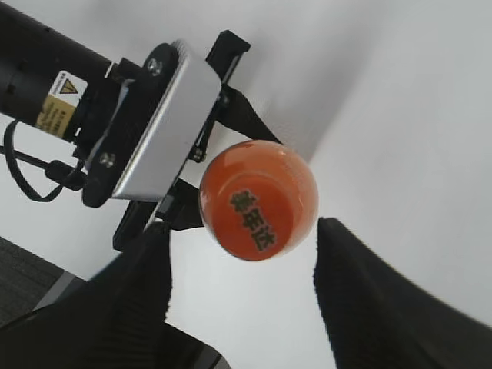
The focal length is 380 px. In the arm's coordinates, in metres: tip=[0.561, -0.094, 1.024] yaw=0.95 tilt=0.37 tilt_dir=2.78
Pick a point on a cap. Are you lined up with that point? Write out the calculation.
Cap: at (259, 200)
Going straight down, the gripper lands at: (244, 247)
Offset right in the picture ≈ 0.005 m
Offset up in the picture ≈ 0.016 m
Picture right, in the arm's axes = (cos(yaw), sin(yaw)) = (cos(0.95), sin(0.95)) = (0.582, 0.813)
Picture up, in the arm's axes = (-sin(yaw), cos(yaw)) = (-0.813, 0.582)
Move = offset right · picture right + offset up · picture up = 0.005 · (0.582, 0.813) + 0.016 · (-0.813, 0.582) = (-0.010, 0.013) m
New position = tip + move = (0.561, -0.094) + (-0.010, 0.013) = (0.551, -0.081) m
Length of the move = √((-0.010)² + 0.013²) = 0.016 m
Lined up (within 0.02 m)? 0.016 < 0.02, so yes
